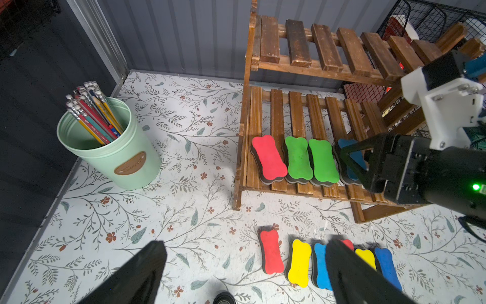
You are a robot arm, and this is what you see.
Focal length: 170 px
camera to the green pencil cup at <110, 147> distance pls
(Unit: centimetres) Depth: 26.1 centimetres.
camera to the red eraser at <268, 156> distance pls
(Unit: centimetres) Depth: 25.7 centimetres.
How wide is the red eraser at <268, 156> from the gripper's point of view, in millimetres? Just about 38 millimetres.
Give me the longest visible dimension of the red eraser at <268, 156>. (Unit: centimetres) Estimated 7.0 centimetres.
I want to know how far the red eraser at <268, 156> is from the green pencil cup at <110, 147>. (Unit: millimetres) Just about 242 millimetres.
